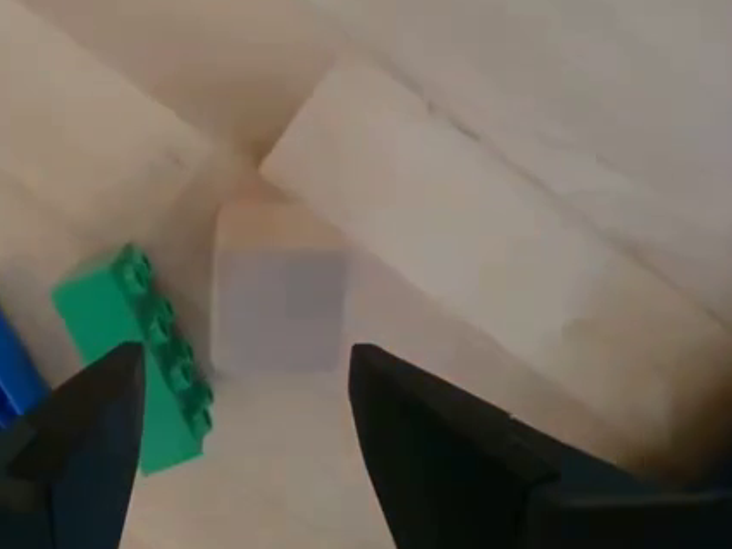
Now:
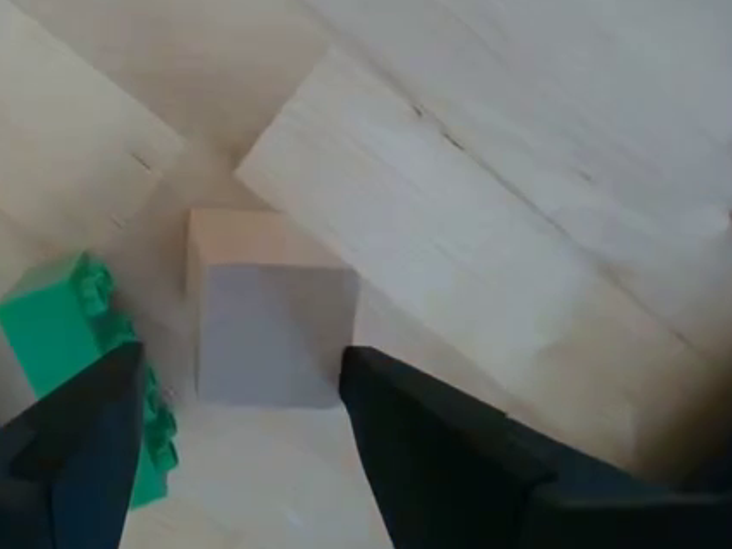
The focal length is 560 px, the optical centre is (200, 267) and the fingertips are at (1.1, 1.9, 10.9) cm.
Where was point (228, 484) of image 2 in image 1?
[258, 447]
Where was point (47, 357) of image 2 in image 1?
[94, 333]
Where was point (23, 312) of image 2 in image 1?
[74, 296]
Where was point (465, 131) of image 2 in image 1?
[477, 123]
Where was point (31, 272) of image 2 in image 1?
[83, 261]
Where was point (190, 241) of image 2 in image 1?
[215, 233]
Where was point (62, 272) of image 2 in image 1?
[106, 261]
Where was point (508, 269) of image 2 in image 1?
[524, 250]
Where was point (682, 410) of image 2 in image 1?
[718, 387]
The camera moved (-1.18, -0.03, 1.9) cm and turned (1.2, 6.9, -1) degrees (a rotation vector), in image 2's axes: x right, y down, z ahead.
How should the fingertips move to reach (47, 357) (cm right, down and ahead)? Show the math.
In image 1: (94, 333)
Lens distortion: small
Corrected for the turn = (94, 333) rotated by (-1.2, -6.9, 1) degrees = (20, 345)
Shift in x = 20 - 47 = -27 px
Pixels from centre = 20 - 200 = -180 px
Depth = (focal length × move right - pixels from centre × move ahead) / shift = (560 × (-1.18) - (-180) × 1.9) / (-27) = (-660.8 - (-342)) / (-27) = -318.8 / (-27) = 11.8 cm
Right of the camera = (x - centre x) × depth / focal length = (47 - 200) × 11.8 / 560 = -3.2 cm
Down from the camera = (y - centre y) × depth / focal length = (357 - 267) × 11.8 / 560 = 1.9 cm
From the fingertips = (right, down, depth) - fingertips = (-3.2, 1.9, 11.8) - (1.1, 1.9, 10.9) = (-4.3, 0.0, 0.9) cm
Between the fingers? maybe
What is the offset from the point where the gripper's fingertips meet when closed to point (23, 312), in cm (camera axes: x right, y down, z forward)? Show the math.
In image 1: (74, 296)
Lens distortion: small
Corrected for the turn = (74, 296) rotated by (-1.2, -6.9, 1) degrees = (0, 306)
Shift in x = 0 - 23 = -23 px
Pixels from centre = 0 - 200 = -200 px
Depth = (focal length × move right - pixels from centre × move ahead) / shift = (560 × (-1.18) - (-200) × 1.9) / (-23) = (-660.8 - (-380)) / (-23) = -280.8 / (-23) = 12.2 cm
Right of the camera = (x - centre x) × depth / focal length = (23 - 200) × 12.2 / 560 = -3.9 cm
Down from the camera = (y - centre y) × depth / focal length = (312 - 267) × 12.2 / 560 = 1.0 cm
From the fingertips = (right, down, depth) - fingertips = (-3.9, 1.0, 12.2) - (1.1, 1.9, 10.9) = (-5.0, -0.9, 1.3) cm
Between the fingers? maybe
